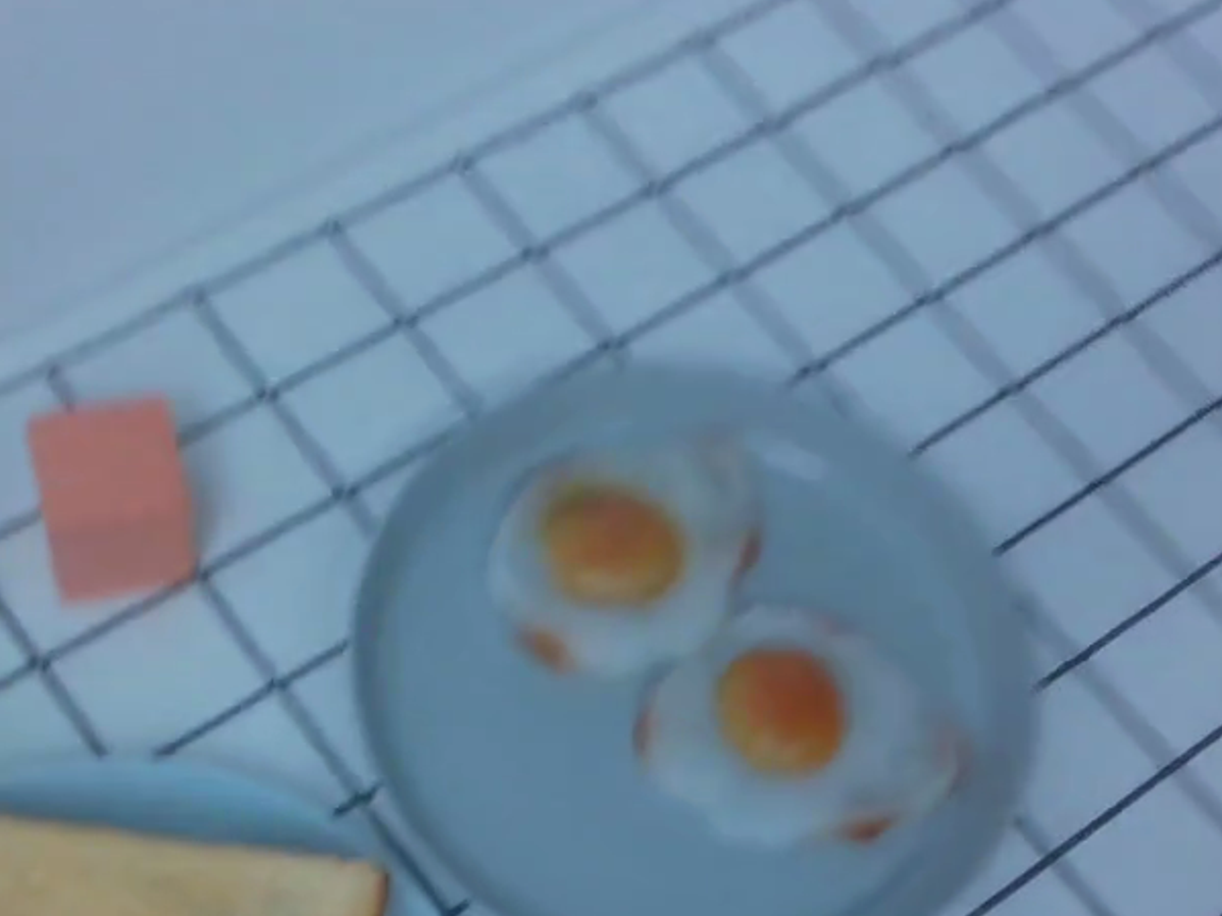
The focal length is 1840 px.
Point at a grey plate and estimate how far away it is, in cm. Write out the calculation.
Location: (578, 853)
Edge pixels: (386, 525), (1000, 831)
Span in the image = sqrt((1000 - 386)^2 + (831 - 525)^2) = 686 px
Actual span ≈ 19.9 cm
Distance = focal length * actual span / span in the image = 1840 * 19.9 / 686 = 53.4 cm
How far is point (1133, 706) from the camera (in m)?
0.56
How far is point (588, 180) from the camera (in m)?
0.66
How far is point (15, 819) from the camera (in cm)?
45.2
